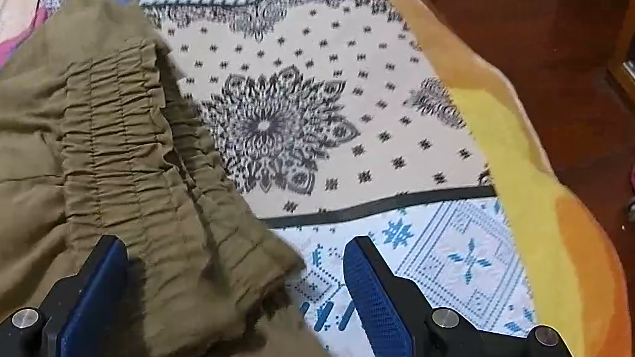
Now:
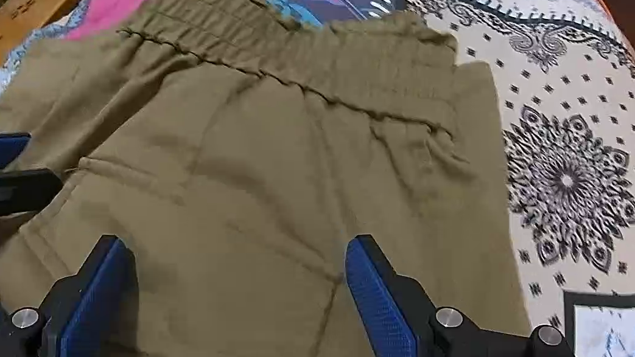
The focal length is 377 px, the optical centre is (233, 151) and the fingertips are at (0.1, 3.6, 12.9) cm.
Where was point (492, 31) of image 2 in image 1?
[211, 23]
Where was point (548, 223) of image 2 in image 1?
[234, 165]
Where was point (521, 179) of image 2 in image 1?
[212, 136]
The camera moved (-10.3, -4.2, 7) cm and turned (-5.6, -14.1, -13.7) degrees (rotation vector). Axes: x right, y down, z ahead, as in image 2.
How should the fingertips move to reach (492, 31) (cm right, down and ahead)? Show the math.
Same point in image 1: (211, 23)
Lens distortion: too large to triangulate
Depth ≈ 21.4 cm
Right of the camera ≈ 18.7 cm
Down from the camera ≈ -8.6 cm
Offset = (right, down, depth) - fingertips = (18.7, -8.6, 21.4) - (0.1, 3.6, 12.9) = (18.6, -12.2, 8.5) cm
Between the fingers? no
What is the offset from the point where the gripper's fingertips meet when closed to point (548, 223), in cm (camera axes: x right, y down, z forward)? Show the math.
Same point in image 1: (234, 165)
Lens distortion: too large to triangulate
Depth ≈ 13.4 cm
Right of the camera ≈ 15.5 cm
Down from the camera ≈ 3.6 cm
Offset = (right, down, depth) - fingertips = (15.5, 3.6, 13.4) - (0.1, 3.6, 12.9) = (15.4, 0.0, 0.5) cm
Between the fingers? no
